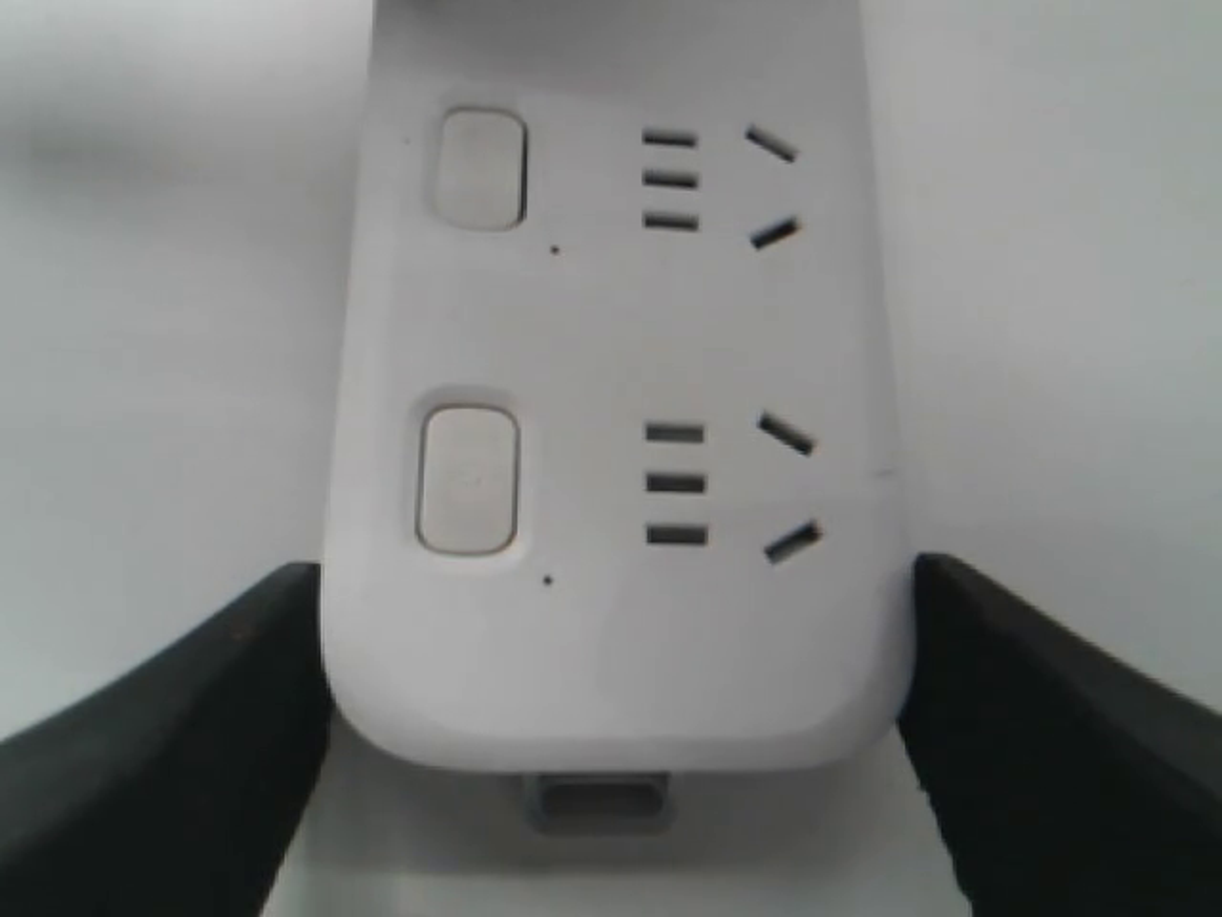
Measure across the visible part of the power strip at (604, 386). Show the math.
Real size ≈ 6.8 cm
Endpoints: (342, 386), (892, 386)
Apparent size = 892 - 342 = 550 px
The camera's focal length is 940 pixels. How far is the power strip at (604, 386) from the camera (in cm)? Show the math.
Distance = focal length · real size / apparent size = 940 · 6.8 / 550 = 11.6 cm
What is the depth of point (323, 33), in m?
0.16
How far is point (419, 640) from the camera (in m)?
0.10
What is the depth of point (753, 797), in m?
0.13
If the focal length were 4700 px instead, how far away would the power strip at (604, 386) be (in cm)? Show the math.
Distance = focal length · real size / apparent size = 4700 · 6.8 / 550 = 58.1 cm
